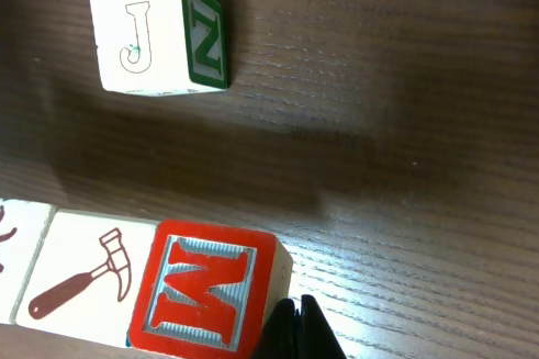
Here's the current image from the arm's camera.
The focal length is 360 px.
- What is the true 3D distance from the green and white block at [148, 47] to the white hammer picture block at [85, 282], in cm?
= 7
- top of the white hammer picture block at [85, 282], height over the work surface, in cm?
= 7
